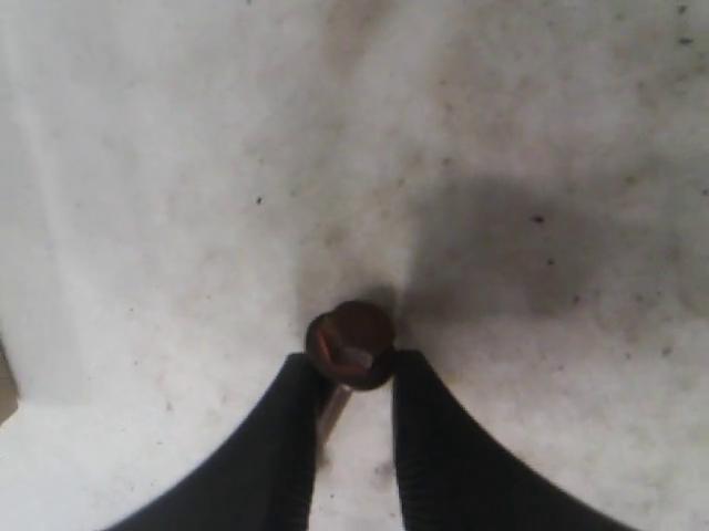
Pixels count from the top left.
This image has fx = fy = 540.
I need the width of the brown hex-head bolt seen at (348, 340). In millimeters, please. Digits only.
18
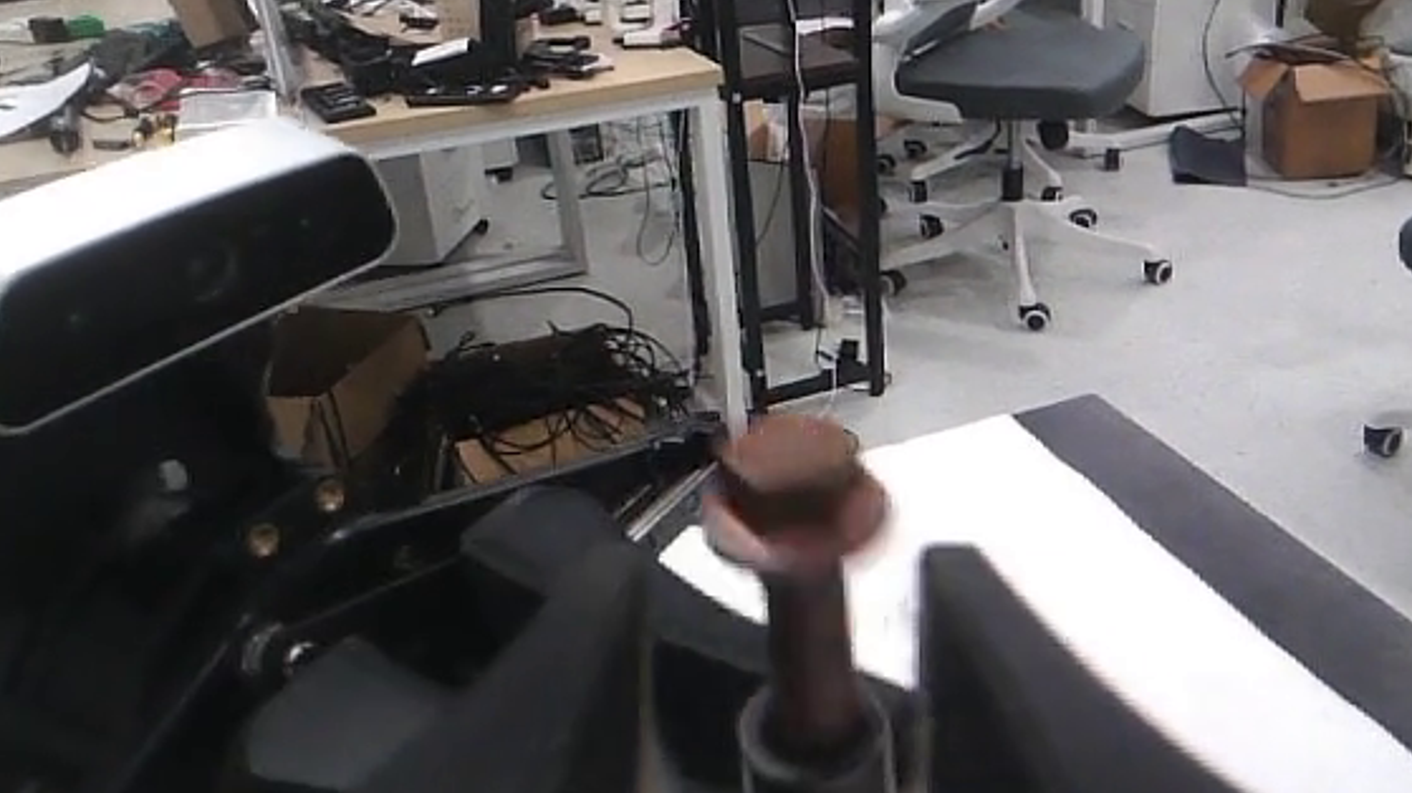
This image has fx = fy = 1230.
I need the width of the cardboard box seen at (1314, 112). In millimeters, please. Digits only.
329
